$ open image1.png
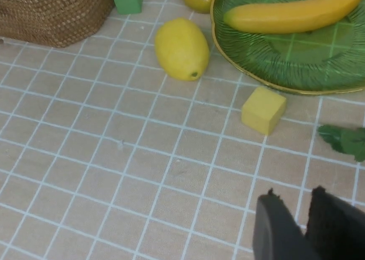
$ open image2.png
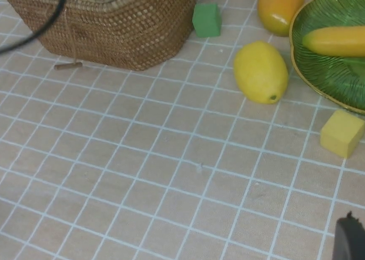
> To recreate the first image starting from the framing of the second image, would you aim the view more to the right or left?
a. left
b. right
b.
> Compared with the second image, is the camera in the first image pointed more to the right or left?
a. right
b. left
a.
